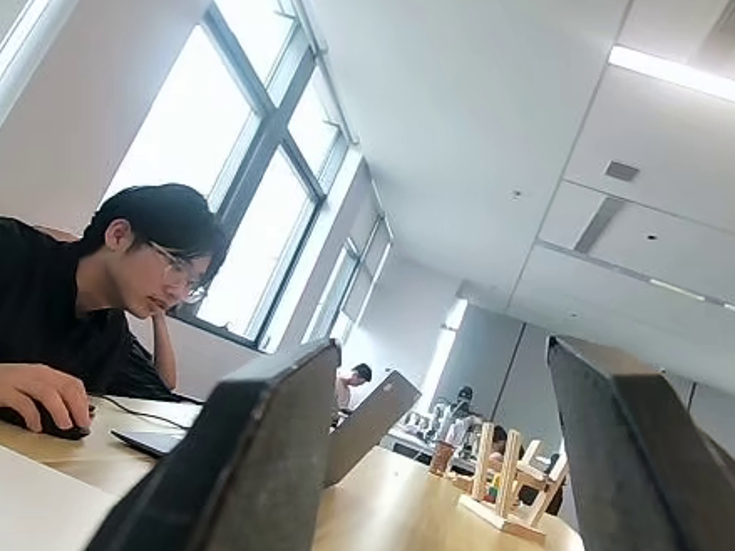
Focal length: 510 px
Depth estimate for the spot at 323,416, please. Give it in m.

0.096 metres

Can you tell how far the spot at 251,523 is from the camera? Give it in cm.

6.6 centimetres

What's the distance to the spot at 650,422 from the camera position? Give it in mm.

63 millimetres

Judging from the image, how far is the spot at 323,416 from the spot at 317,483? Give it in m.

0.012 metres

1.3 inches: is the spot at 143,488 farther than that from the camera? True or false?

True

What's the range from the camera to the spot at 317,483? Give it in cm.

9.3 centimetres

